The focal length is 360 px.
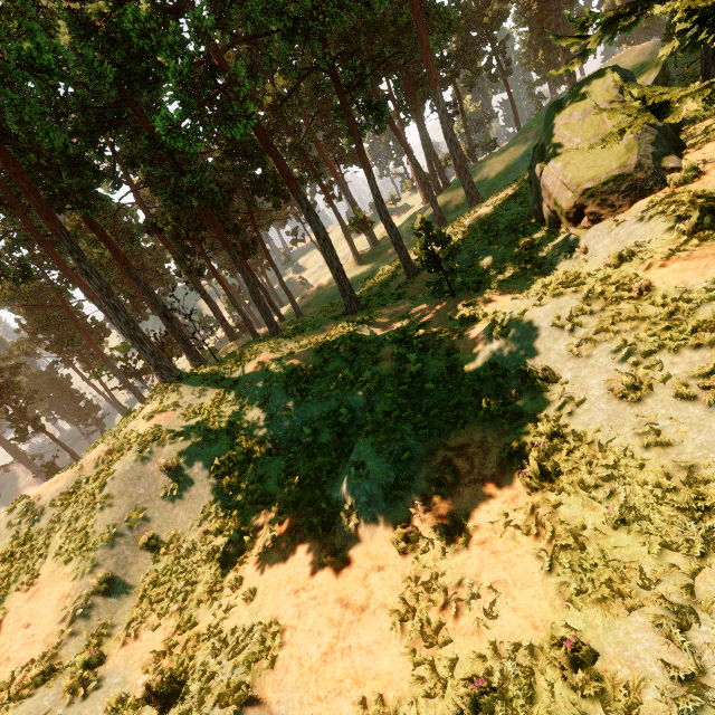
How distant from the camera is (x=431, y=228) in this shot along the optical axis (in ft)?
45.9

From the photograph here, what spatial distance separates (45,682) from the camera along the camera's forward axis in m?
8.48

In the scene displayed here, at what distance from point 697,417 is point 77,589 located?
1556 cm

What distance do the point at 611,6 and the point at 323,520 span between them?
99339 mm

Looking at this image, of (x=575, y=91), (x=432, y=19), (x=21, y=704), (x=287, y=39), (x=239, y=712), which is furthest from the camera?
(x=432, y=19)

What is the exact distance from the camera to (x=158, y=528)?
12.2m

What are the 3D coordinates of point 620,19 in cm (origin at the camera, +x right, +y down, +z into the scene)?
(838, -1076, 1138)

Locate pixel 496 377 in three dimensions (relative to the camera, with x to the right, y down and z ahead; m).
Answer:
(3.62, 0.51, 9.30)

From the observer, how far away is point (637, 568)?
480cm

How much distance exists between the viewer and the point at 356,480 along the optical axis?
339 inches

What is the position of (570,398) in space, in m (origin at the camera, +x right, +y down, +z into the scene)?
(4.41, 0.85, 7.41)

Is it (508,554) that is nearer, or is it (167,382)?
(508,554)

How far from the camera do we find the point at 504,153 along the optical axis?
38.8m

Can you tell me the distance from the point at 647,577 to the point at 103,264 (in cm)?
6038

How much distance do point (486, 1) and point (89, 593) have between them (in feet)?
271

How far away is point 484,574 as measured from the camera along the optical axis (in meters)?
6.06

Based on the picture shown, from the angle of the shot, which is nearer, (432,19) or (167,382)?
(167,382)

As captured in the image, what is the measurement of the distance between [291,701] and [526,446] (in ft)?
20.3

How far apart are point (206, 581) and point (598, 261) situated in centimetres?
1421

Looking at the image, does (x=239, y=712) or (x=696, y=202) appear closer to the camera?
(x=239, y=712)

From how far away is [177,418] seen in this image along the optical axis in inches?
603

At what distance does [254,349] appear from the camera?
17.4m

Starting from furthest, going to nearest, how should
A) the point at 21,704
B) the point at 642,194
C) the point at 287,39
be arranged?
the point at 287,39
the point at 642,194
the point at 21,704
